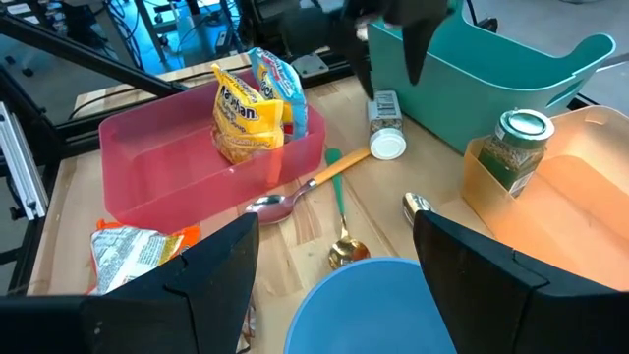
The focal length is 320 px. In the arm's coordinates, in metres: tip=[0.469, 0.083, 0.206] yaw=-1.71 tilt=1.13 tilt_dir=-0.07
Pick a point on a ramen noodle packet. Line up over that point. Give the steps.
Ramen noodle packet: at (273, 72)
Where the gripper would land: below the picture
Error right in the picture ≈ -0.073 m
Error up in the picture ≈ 0.295 m
Picture right, in the arm's axes = (cos(yaw), sin(yaw)) = (cos(-1.71), sin(-1.71)) = (-0.139, -0.990)
Picture up, in the arm's axes = (-sin(yaw), cos(yaw)) = (0.990, -0.139)
Move = error right * picture right + error up * picture up = -0.073 * (-0.139, -0.990) + 0.295 * (0.990, -0.139) = (0.302, 0.031) m
Target = tip + move = (0.469, 0.083) + (0.302, 0.031) = (0.771, 0.114) m
Distance to move = sqrt(0.302^2 + 0.031^2) = 0.304 m
Already lined up (within 0.02 m)? 0.304 >= 0.02, so no
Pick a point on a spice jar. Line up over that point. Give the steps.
Spice jar: at (514, 147)
Where the gripper would land: below the picture
Error right in the picture ≈ 0.154 m
Error up in the picture ≈ 0.155 m
Picture right, in the arm's axes = (cos(yaw), sin(yaw)) = (cos(-1.71), sin(-1.71)) = (-0.139, -0.990)
Picture up, in the arm's axes = (-sin(yaw), cos(yaw)) = (0.990, -0.139)
Move = error right * picture right + error up * picture up = 0.154 * (-0.139, -0.990) + 0.155 * (0.990, -0.139) = (0.132, -0.174) m
Target = tip + move = (0.469, 0.083) + (0.132, -0.174) = (0.601, -0.091) m
Distance to move = sqrt(0.132^2 + (-0.174)^2) = 0.218 m
Already lined up (within 0.02 m)? 0.218 >= 0.02, so no
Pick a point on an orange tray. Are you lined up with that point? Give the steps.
Orange tray: at (562, 224)
Where the gripper would land: below the picture
Error right in the picture ≈ 0.224 m
Error up in the picture ≈ 0.134 m
Picture right, in the arm's axes = (cos(yaw), sin(yaw)) = (cos(-1.71), sin(-1.71)) = (-0.139, -0.990)
Picture up, in the arm's axes = (-sin(yaw), cos(yaw)) = (0.990, -0.139)
Move = error right * picture right + error up * picture up = 0.224 * (-0.139, -0.990) + 0.134 * (0.990, -0.139) = (0.102, -0.240) m
Target = tip + move = (0.469, 0.083) + (0.102, -0.240) = (0.571, -0.157) m
Distance to move = sqrt(0.102^2 + (-0.240)^2) = 0.261 m
Lined up (within 0.02 m)? 0.261 >= 0.02, so no
